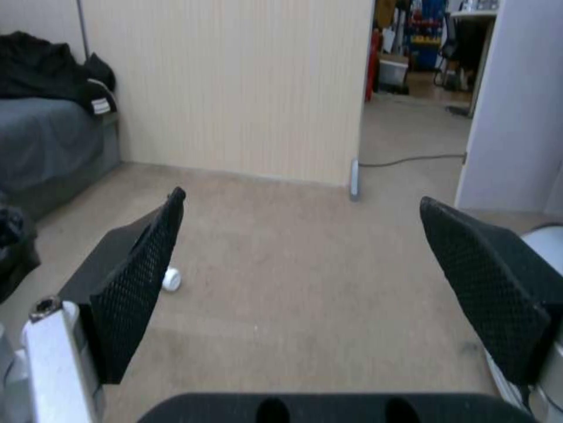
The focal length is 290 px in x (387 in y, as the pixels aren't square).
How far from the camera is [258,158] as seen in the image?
4.543 feet

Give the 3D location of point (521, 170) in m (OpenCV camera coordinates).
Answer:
(0.980, -0.136, 1.167)

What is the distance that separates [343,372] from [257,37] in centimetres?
105.0

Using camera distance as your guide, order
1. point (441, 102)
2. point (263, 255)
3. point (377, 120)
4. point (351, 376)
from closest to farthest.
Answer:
1. point (351, 376)
2. point (263, 255)
3. point (377, 120)
4. point (441, 102)

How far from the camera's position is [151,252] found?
0.304ft

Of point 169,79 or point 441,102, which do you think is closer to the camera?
point 169,79

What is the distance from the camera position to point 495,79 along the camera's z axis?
1.072 metres

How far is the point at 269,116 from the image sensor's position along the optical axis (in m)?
1.316

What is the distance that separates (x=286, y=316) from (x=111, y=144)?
115.1cm

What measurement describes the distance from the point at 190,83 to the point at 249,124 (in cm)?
30.4

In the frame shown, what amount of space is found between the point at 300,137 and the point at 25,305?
3.438 ft

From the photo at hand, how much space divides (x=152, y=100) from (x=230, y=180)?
47.5 centimetres

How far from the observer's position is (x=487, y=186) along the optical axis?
47.11 inches

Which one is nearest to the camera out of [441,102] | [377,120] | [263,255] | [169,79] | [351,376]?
[351,376]

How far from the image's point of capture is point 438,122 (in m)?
2.532

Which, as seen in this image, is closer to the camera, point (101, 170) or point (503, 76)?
point (503, 76)

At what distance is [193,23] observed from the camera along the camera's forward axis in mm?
1236

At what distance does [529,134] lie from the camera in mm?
1120

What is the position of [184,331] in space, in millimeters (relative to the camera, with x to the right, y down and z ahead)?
(-231, 208, 677)

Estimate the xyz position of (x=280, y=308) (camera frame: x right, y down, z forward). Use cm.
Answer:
(-0.6, 18.4, 75.1)

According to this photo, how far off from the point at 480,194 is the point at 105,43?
1.734m

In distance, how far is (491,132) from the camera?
113.0 cm
